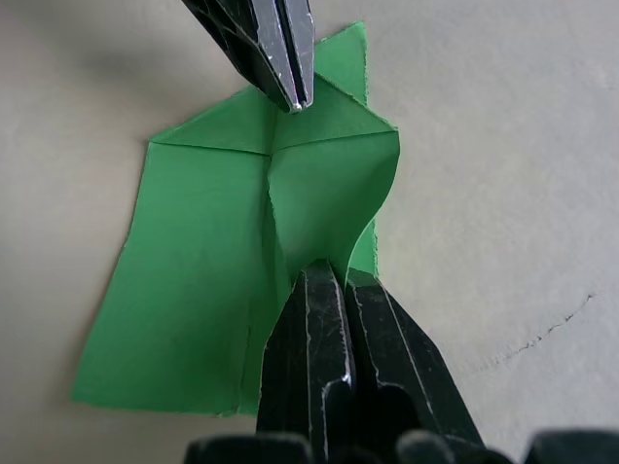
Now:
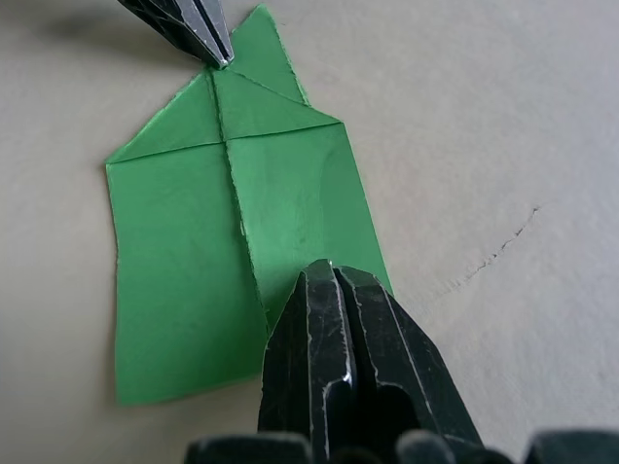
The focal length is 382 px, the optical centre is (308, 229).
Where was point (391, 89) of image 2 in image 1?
[460, 133]
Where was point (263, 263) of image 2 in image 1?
hidden
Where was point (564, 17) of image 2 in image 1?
out of view
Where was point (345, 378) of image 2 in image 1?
on the gripper
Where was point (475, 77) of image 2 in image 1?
[549, 138]
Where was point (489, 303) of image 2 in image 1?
[525, 389]
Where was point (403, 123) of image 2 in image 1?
[467, 173]
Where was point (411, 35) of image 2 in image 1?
[489, 78]
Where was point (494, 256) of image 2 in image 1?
[539, 339]
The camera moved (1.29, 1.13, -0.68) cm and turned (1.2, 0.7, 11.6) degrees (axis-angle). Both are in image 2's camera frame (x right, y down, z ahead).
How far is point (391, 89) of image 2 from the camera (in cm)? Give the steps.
In image 1: (460, 133)
Lens distortion: small
Corrected for the turn = (460, 133) rotated by (-1.2, -0.7, -11.6) degrees = (432, 114)
Parallax in x = 432 − 391 = 41 px
Pixels from centre = 432 − 308 = 124 px
Depth = (focal length × move right − pixels from centre × move ahead) / parallax = (382 × 1.29 − 124 × (-0.68)) / 41 = (492.78 − (-84.32)) / 41 = 577.1 / 41 = 14.1 cm
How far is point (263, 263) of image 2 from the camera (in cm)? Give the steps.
In image 1: hidden, so can't triangulate
Depth ≈ 10.6 cm
